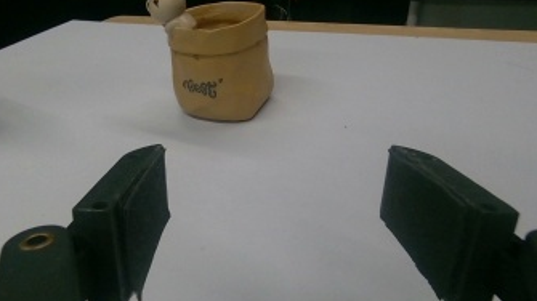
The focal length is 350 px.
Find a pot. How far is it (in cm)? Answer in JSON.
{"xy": [220, 63], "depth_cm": 25.1}
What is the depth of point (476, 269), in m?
0.072
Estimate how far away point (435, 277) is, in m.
0.080
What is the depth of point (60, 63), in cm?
46.8
